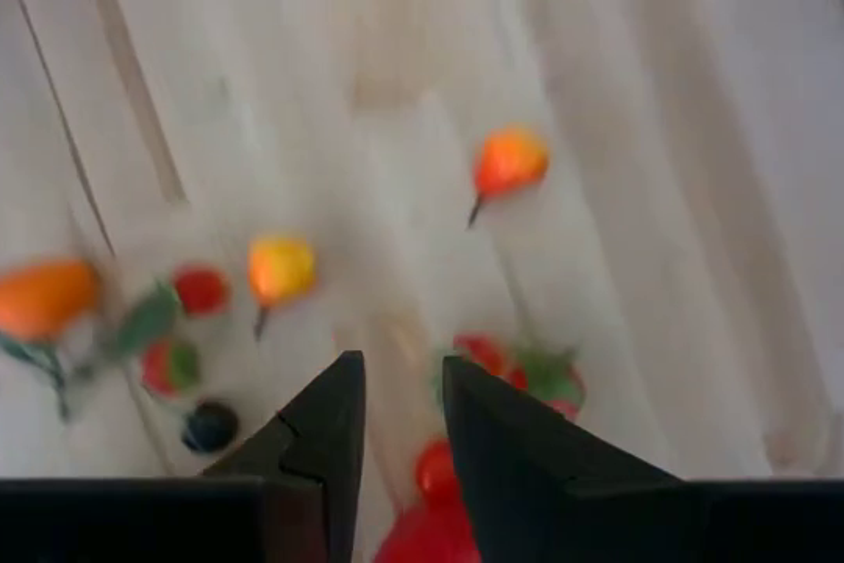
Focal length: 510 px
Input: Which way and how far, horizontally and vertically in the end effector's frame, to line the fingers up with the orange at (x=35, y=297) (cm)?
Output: Left 14.6 centimeters and down 2.1 centimeters
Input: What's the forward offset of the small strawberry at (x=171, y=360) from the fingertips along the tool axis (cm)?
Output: 11.4 centimeters
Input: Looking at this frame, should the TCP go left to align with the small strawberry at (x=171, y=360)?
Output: Yes
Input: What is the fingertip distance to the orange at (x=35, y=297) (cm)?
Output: 17.7 centimeters
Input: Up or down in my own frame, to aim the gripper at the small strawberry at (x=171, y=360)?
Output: Down
